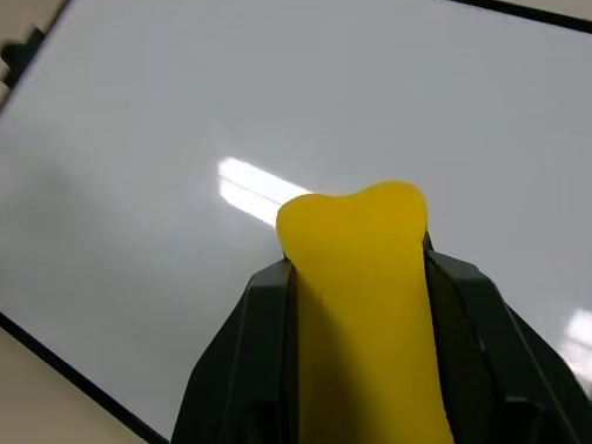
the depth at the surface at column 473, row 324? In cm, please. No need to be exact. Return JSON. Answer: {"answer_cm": 7}
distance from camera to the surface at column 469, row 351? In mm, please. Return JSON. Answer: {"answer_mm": 69}
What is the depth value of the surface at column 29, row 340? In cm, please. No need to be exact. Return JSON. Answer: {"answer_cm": 18}
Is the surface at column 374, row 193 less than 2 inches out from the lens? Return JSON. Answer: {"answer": false}
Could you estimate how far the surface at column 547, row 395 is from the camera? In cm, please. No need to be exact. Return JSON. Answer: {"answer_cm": 6}
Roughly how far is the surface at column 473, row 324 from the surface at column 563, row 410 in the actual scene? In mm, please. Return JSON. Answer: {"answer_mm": 16}
